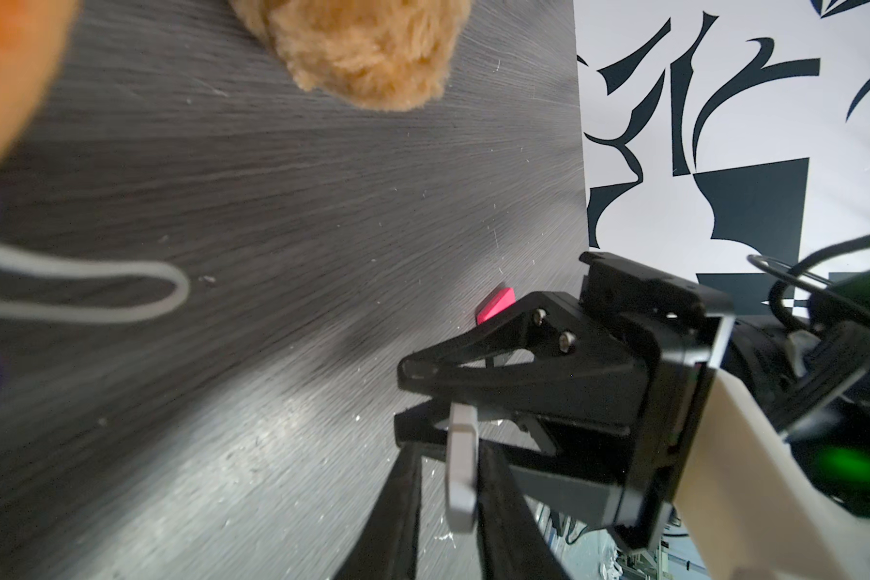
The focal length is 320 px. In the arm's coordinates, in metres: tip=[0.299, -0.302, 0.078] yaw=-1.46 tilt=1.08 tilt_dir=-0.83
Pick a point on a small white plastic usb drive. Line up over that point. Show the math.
Small white plastic usb drive: pixel (460, 468)
Spot straight below the gripper: (314, 422)
Gap right in the picture ≈ -0.009 m, ignoring height (the point only appears right of the landing spot because of the viewpoint)
Gap up in the picture ≈ 0.004 m
Picture right, in the arm's axes = (cos(yaw), sin(yaw)) = (cos(-1.46), sin(-1.46)) = (0.111, -0.994)
Picture up, in the arm's axes = (-sin(yaw), cos(yaw)) = (0.994, 0.111)
Move = gap right · picture right + gap up · picture up = -0.009 · (0.111, -0.994) + 0.004 · (0.994, 0.111) = (0.003, 0.009) m
Goal = tip + move = (0.299, -0.302) + (0.003, 0.009) = (0.302, -0.293) m
Length of the move = √(0.003² + 0.009²) = 0.009 m
Lined up before moving (within 0.02 m)? 0.009 < 0.02, so yes
